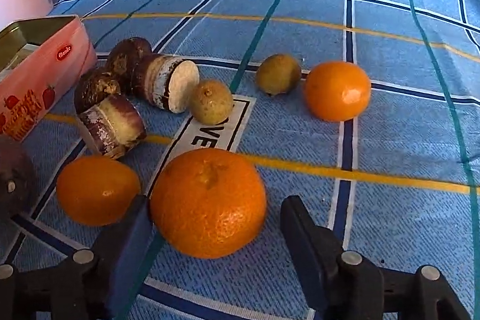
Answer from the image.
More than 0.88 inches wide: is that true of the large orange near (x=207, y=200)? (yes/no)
Yes.
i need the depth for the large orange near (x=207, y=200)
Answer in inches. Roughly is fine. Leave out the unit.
4
